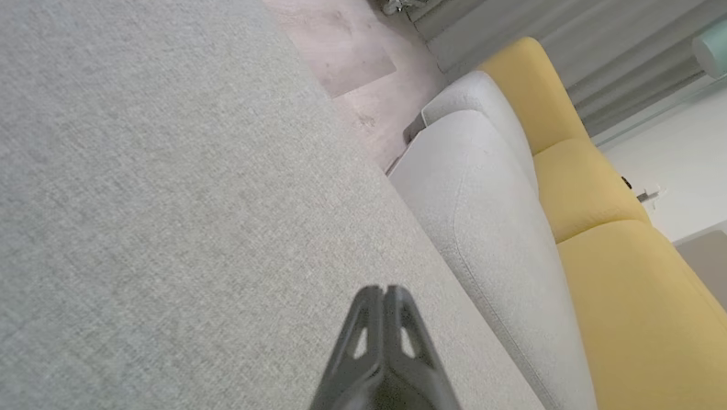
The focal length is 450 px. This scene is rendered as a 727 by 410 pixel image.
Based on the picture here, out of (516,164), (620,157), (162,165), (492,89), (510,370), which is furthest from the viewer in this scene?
(620,157)

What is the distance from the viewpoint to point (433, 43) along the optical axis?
3.428 meters

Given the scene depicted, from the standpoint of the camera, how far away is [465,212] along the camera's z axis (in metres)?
0.711

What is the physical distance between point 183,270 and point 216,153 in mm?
68

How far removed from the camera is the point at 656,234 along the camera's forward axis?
142.0 cm

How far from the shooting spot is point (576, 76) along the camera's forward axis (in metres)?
3.269

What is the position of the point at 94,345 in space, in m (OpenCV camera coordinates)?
(-0.075, 0.039, 0.123)

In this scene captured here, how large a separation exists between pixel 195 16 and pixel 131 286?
0.578 feet

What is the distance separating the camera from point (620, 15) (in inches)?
121.22

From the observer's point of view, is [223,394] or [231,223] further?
[231,223]

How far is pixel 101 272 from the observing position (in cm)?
13.5

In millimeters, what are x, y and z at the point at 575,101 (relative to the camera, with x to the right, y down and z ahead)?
(1542, -751, 3325)

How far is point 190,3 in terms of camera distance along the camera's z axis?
266 millimetres

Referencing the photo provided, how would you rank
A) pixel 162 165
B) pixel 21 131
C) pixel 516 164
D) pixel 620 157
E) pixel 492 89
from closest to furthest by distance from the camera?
1. pixel 21 131
2. pixel 162 165
3. pixel 516 164
4. pixel 492 89
5. pixel 620 157

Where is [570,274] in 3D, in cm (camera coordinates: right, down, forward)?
(66.9, 22.3, 141.1)

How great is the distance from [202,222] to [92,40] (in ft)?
0.271

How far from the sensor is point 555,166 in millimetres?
2297

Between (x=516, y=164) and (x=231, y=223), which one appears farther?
(x=516, y=164)

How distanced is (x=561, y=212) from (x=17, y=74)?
186.4 centimetres

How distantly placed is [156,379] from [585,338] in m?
1.190

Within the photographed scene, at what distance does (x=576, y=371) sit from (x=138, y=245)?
813 millimetres

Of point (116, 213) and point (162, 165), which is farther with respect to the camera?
point (162, 165)

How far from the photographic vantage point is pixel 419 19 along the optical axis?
11.142ft
